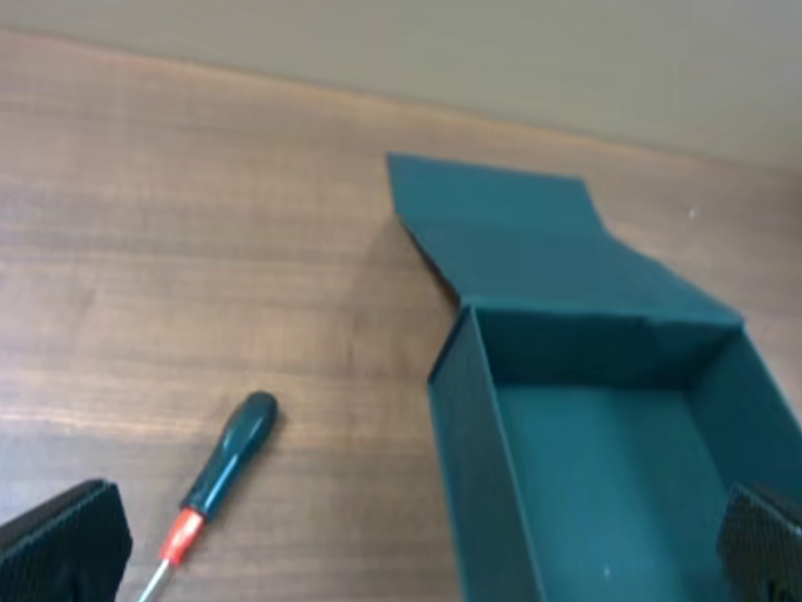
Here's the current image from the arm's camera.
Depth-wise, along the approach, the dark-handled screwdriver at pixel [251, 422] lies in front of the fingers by 8.0 inches.
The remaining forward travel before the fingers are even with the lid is 16.4 inches.
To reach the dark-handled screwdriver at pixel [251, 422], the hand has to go left.
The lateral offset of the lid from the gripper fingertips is 2.6 inches right.
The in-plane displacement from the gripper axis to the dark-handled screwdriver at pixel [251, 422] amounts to 3.7 inches left and 5.7 inches down.
